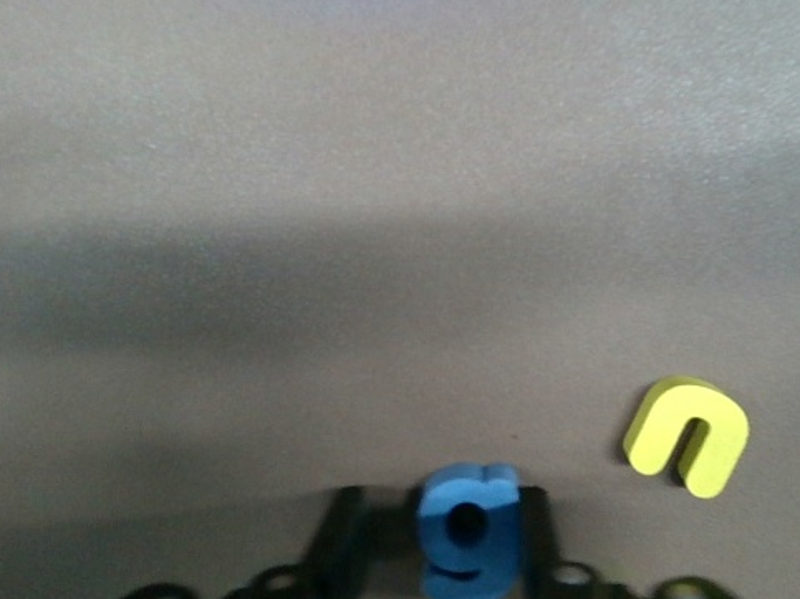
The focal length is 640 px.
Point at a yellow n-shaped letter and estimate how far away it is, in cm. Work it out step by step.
Position in the image: (679, 399)
Endpoints: (637, 410), (738, 458)
Apparent size = √((738 − 637)² + (458 − 410)²) = 112 px
Physical size ≈ 2.5 cm
Distance from the camera = focal length × physical size / apparent size = 640 × 2.5 / 112 = 14.3 cm
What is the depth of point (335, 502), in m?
0.151
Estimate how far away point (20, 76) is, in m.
0.141
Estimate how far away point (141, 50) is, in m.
0.140
